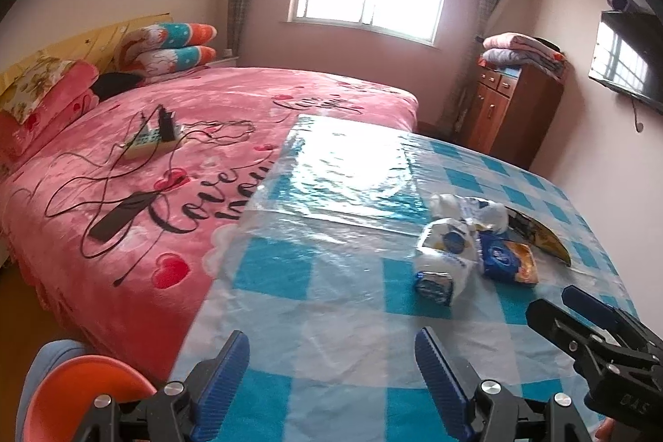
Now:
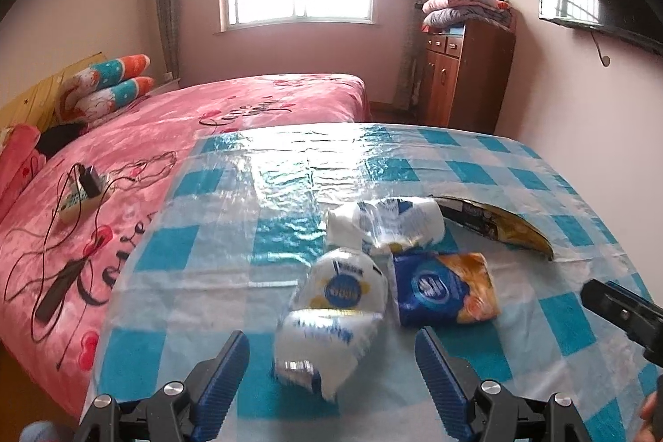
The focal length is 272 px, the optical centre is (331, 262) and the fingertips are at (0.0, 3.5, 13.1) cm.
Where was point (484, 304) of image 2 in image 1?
[529, 274]
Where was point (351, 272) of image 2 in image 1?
[458, 232]
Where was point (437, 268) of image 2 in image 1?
[502, 247]
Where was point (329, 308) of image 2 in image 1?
[445, 251]
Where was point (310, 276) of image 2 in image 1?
[432, 229]
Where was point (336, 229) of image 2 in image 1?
[443, 206]
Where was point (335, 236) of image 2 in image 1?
[443, 210]
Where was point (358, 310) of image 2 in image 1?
[461, 256]
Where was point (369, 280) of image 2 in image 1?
[469, 240]
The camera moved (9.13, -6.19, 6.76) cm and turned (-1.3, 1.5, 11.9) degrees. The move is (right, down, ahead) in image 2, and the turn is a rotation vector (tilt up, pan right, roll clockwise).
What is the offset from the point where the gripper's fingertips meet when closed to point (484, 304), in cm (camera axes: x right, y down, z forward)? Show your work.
Match in image 1: (529, 274)
Lens distortion: too large to triangulate
Depth: about 16.1 cm
Right of the camera: about 10.3 cm
Down from the camera: about 2.8 cm
From the fingertips = (right, down, depth) - fingertips = (10.3, 2.8, 16.1) - (0.0, 3.5, 13.1) = (10.3, -0.7, 3.0) cm
Is that point where the fingertips would close? no
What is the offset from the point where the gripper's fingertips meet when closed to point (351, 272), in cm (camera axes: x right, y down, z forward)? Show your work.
Match in image 1: (458, 232)
Lens distortion: too large to triangulate
Depth: about 16.8 cm
Right of the camera = (x - centre x) * depth / focal length = (351 - 331) * 16.8 / 272 = 1.2 cm
Down from the camera = (y - centre y) * depth / focal length = (272 - 262) * 16.8 / 272 = 0.6 cm
From the fingertips = (right, down, depth) - fingertips = (1.2, 0.6, 16.8) - (0.0, 3.5, 13.1) = (1.2, -2.9, 3.7) cm
Is that point where the fingertips would close? no
